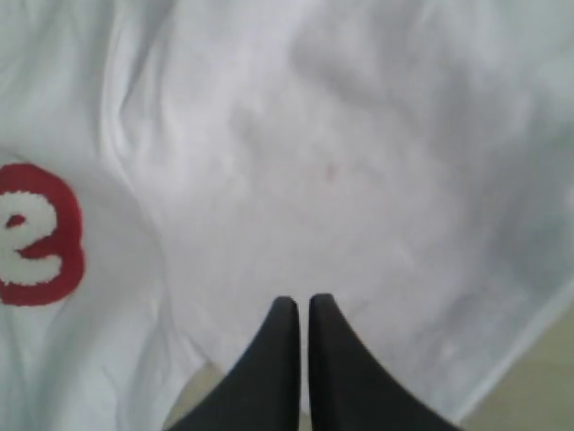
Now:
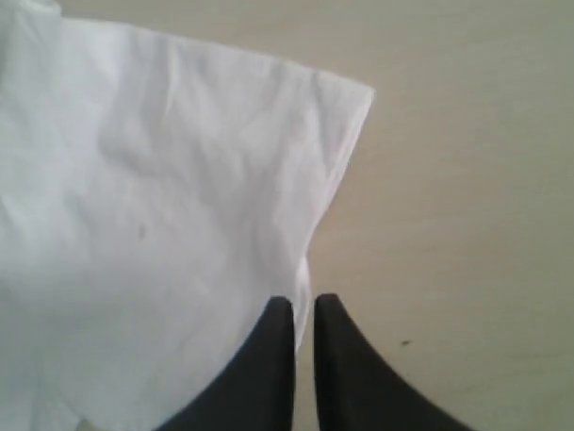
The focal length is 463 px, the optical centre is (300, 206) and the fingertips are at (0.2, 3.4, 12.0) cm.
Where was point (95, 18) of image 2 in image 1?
out of view
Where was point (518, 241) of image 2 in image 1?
out of view
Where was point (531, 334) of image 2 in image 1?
out of view
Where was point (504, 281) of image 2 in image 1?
out of view
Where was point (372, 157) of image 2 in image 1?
out of view
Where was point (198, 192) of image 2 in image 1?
[429, 137]
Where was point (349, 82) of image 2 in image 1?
out of view
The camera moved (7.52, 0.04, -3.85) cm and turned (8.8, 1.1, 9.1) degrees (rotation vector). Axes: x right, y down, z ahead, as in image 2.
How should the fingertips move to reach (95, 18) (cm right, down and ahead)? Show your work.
In image 1: out of view, so can't triangulate
Depth ≈ 20.0 cm
Right of the camera ≈ -8.7 cm
Down from the camera ≈ -8.0 cm
Offset = (right, down, depth) - fingertips = (-8.7, -8.0, 20.0) - (0.2, 3.4, 12.0) = (-8.9, -11.4, 8.0) cm
Between the fingers? no
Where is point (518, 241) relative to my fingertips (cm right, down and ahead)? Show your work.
In image 1: out of view, so can't triangulate
Depth ≈ 14.0 cm
Right of the camera = (x - centre x) * depth / focal length = (518 - 300) * 14.0 / 463 = 6.6 cm
Down from the camera = (y - centre y) * depth / focal length = (241 - 206) * 14.0 / 463 = 1.1 cm
Offset = (right, down, depth) - fingertips = (6.6, 1.1, 14.0) - (0.2, 3.4, 12.0) = (6.4, -2.3, 2.0) cm
Between the fingers? no
